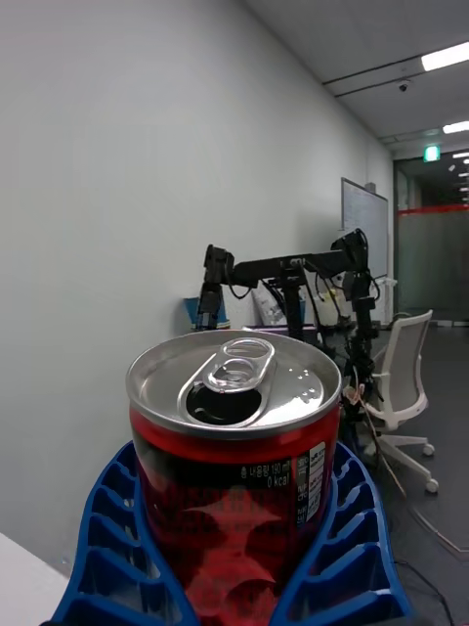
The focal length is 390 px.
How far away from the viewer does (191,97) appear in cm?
196.4

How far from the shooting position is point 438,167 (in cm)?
590.6

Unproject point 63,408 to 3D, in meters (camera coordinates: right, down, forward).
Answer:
(-0.614, 0.338, 1.400)

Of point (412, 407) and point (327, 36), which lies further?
point (327, 36)

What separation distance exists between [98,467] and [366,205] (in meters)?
3.278

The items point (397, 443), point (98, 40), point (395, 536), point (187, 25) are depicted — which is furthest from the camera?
point (397, 443)

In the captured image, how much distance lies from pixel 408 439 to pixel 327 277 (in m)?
2.054

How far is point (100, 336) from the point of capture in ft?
5.017

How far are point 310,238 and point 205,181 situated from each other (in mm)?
1467

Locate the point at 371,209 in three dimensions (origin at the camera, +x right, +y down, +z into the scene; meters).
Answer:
(1.420, -1.069, 3.849)

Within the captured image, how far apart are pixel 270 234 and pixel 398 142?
3.920m

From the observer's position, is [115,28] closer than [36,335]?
No

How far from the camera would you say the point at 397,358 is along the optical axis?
2018 mm

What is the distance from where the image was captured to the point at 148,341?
68.78 inches

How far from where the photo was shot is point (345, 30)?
9.309 ft

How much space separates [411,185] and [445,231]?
0.915m

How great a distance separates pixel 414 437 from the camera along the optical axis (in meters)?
2.420

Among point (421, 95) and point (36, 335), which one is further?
point (421, 95)

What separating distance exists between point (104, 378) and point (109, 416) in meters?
0.164

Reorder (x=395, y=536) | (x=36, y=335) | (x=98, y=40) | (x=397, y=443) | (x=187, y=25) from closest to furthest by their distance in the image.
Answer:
(x=36, y=335) → (x=98, y=40) → (x=395, y=536) → (x=187, y=25) → (x=397, y=443)

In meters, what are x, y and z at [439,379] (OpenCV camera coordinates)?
(2.067, 0.624, 3.778)

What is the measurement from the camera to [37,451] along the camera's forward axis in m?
1.322

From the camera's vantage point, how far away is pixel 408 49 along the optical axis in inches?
123.75
